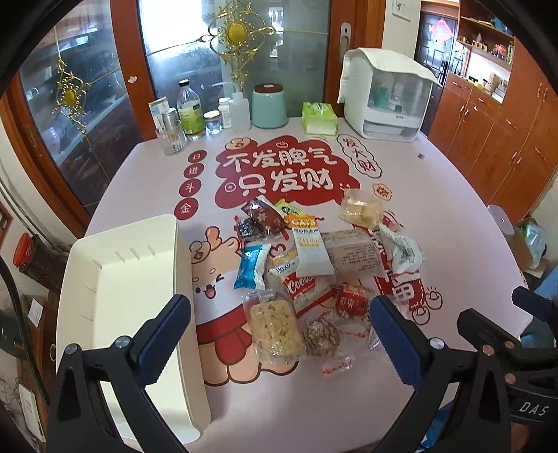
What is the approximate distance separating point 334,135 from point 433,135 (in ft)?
6.16

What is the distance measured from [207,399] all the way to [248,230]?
10.52 inches

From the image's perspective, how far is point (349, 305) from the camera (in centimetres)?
26.6

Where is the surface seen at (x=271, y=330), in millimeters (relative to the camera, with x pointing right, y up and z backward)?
(-8, -117, -247)

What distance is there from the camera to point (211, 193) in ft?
1.41

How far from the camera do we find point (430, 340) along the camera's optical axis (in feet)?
0.20

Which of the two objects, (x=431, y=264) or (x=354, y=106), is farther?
(x=354, y=106)

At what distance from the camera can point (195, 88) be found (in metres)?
0.53

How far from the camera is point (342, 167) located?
1.580ft

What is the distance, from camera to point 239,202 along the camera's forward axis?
414 millimetres

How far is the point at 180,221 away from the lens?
38.9cm

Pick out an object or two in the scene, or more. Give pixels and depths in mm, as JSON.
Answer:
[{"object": "table", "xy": [453, 194], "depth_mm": 441}]

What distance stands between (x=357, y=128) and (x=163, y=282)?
0.64 metres

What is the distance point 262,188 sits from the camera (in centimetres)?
43.7

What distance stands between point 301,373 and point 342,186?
1.207ft

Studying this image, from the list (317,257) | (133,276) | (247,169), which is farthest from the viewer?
(247,169)

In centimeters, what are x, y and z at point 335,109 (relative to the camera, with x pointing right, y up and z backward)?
(20.3, 44.7, -64.3)

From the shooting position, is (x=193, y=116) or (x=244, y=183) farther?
(x=193, y=116)
